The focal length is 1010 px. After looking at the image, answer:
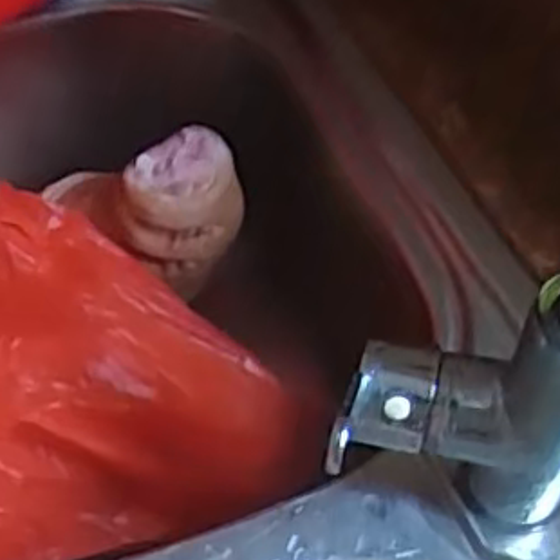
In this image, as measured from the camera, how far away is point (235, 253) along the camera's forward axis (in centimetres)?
79.5

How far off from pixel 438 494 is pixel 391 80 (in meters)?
0.266

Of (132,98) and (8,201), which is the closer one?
(8,201)

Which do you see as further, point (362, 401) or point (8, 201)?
point (8, 201)

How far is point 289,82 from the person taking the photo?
0.646 meters

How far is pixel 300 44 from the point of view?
63.0cm

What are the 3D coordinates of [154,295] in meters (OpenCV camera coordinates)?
(-0.070, 0.009, 0.562)

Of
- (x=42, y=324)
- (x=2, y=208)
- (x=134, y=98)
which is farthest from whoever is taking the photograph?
(x=134, y=98)

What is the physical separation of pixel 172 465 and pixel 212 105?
27.5 cm

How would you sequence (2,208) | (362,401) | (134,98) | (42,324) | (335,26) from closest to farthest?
(362,401), (42,324), (2,208), (335,26), (134,98)

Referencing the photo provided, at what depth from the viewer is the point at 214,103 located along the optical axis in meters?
0.696

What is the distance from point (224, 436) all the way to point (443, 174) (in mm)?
181

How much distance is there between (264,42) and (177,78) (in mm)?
78

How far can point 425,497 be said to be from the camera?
43.1 cm

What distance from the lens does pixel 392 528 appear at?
418 mm

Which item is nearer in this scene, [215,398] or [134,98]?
[215,398]

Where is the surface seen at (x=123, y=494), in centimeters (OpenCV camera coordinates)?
(-8.5, 11.7, 53.8)

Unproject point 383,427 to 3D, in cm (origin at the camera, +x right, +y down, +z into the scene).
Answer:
(3.9, 5.6, 38.3)

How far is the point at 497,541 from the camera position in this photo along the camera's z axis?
1.350ft

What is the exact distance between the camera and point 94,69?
0.700 m

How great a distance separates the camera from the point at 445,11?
60.1 centimetres

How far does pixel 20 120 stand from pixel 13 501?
331 millimetres
